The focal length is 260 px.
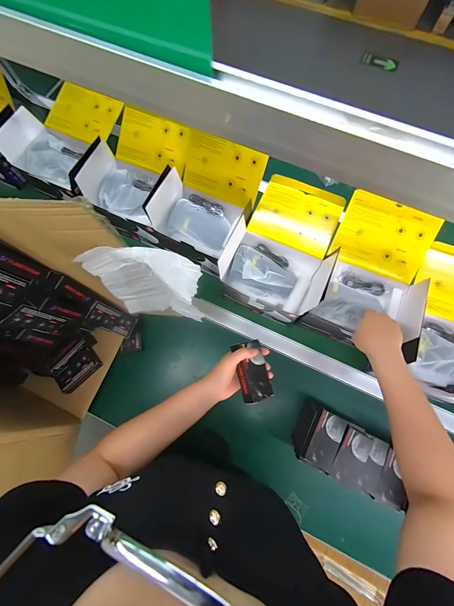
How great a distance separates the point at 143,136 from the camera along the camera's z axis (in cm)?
68.0

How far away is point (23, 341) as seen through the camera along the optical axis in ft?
1.984

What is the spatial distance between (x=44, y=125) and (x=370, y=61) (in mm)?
2162

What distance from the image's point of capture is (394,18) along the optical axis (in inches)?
71.26

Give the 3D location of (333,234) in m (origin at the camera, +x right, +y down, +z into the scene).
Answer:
(0.256, -0.165, 0.630)

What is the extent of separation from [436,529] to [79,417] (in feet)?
2.159

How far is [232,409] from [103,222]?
2.283 feet

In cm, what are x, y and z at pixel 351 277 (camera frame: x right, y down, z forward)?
(31.0, -6.4, 65.4)

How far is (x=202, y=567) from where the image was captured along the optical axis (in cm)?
20.8

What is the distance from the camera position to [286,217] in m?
0.658

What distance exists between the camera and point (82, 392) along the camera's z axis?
62.9cm

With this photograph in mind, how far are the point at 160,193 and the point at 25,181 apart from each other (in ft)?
1.785

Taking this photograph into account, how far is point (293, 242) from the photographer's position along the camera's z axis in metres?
0.650

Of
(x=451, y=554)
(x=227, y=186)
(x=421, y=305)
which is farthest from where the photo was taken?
(x=227, y=186)

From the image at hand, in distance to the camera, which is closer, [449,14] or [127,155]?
[127,155]

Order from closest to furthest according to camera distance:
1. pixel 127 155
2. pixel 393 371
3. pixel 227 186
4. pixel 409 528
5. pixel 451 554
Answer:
pixel 451 554, pixel 409 528, pixel 393 371, pixel 227 186, pixel 127 155

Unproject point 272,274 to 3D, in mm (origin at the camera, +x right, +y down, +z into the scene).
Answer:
(110, -68, 626)

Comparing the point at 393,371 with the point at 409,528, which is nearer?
the point at 409,528

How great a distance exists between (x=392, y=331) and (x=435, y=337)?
239 mm

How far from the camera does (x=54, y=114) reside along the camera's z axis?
0.733 metres

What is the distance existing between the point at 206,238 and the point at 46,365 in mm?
502

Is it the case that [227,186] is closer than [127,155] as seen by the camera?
Yes

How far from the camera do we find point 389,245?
60.4 centimetres
